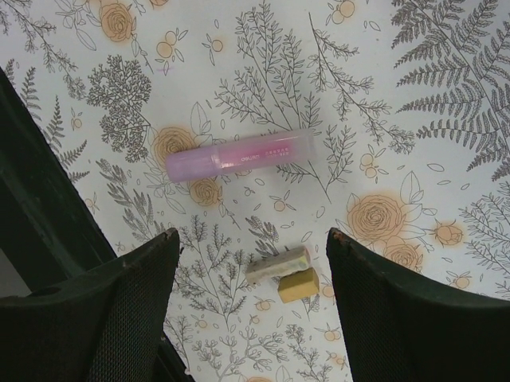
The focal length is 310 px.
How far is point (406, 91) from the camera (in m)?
0.218
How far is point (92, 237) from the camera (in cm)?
30.2
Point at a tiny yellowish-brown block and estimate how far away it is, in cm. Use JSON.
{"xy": [298, 286], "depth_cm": 25.5}
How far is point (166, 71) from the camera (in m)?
0.243
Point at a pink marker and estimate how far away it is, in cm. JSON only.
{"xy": [292, 146], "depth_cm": 22.8}
